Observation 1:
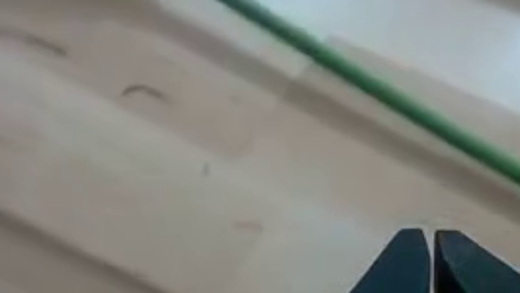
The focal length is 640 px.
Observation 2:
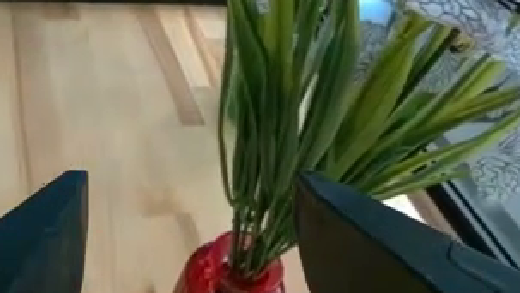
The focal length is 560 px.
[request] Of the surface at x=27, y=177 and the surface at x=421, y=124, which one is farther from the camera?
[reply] Out of the surface at x=421, y=124 and the surface at x=27, y=177, the one further from the camera is the surface at x=27, y=177.
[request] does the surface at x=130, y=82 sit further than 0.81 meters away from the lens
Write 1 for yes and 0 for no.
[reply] 0
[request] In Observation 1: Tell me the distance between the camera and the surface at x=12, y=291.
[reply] Looking through the camera, the surface at x=12, y=291 is about 0.13 meters away.
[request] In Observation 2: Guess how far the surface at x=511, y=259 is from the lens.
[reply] From the lens, the surface at x=511, y=259 is about 0.49 meters away.
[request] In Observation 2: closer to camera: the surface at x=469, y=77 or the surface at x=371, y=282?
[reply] Of the surface at x=371, y=282 and the surface at x=469, y=77, the one nearer the lens is the surface at x=371, y=282.
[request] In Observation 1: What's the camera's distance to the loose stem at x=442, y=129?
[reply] The loose stem at x=442, y=129 has a depth from the camera of 0.14 meters.
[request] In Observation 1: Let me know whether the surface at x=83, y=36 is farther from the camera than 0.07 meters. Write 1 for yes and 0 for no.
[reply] 1
